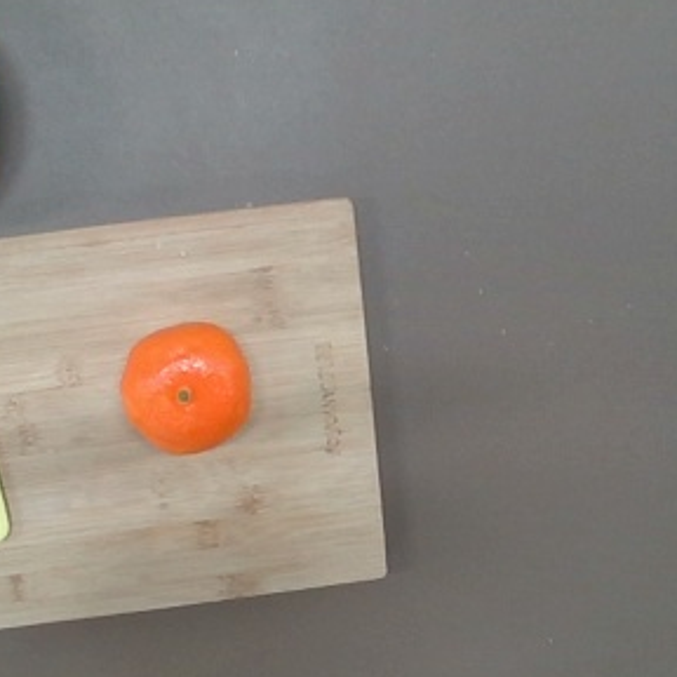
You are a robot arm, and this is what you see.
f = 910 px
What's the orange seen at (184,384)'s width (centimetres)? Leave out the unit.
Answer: 7.0
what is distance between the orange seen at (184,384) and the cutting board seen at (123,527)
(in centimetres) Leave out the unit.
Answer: 12.1
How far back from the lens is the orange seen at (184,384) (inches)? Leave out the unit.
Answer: 19.2
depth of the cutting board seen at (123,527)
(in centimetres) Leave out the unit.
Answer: 56.0
